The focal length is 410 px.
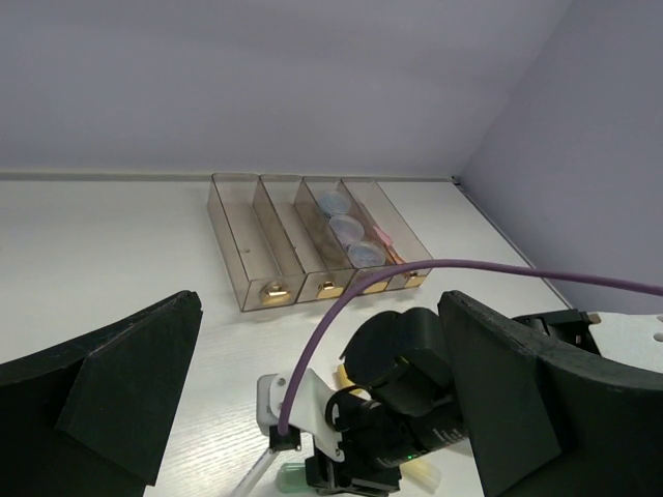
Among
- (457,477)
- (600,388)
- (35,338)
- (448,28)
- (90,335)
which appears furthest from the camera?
(448,28)

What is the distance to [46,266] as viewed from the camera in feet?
1.581

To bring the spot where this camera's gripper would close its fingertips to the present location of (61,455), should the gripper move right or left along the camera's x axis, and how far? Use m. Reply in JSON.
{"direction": "left", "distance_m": 0.046}

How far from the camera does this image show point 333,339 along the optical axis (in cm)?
55.2

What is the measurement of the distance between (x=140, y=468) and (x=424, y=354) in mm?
180

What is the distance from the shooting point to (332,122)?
30.98 inches

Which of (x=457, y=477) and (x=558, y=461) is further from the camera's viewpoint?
(x=457, y=477)

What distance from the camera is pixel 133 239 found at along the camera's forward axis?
0.556 meters

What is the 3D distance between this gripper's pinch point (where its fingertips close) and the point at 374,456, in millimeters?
227

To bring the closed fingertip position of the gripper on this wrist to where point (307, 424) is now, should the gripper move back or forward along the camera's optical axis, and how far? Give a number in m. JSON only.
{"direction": "forward", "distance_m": 0.145}

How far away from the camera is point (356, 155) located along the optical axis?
0.878 metres

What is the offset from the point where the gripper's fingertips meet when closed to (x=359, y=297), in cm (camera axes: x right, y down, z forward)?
(4.5, 5.0, 47.7)

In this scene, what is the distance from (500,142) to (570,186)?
0.205 metres

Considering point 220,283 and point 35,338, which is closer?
point 35,338

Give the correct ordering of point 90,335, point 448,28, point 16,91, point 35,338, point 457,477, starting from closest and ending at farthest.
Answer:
point 90,335 → point 35,338 → point 457,477 → point 16,91 → point 448,28

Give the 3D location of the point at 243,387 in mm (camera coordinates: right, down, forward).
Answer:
(-103, 152, 461)

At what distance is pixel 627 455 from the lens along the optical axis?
0.190 ft

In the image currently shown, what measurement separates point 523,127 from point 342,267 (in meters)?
0.599

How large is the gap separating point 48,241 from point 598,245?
36.87 inches

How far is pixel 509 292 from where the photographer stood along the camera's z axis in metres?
0.770

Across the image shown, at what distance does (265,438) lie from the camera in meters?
0.429

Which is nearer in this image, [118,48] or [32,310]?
[32,310]

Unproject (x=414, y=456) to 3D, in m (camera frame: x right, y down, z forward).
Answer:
(0.063, 0.157, 0.314)

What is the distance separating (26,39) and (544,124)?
91.9cm

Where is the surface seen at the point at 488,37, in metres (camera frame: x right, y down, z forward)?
(0.303, -0.426, 0.790)

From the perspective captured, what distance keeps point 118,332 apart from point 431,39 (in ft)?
2.622

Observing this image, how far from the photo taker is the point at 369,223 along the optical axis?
676 mm
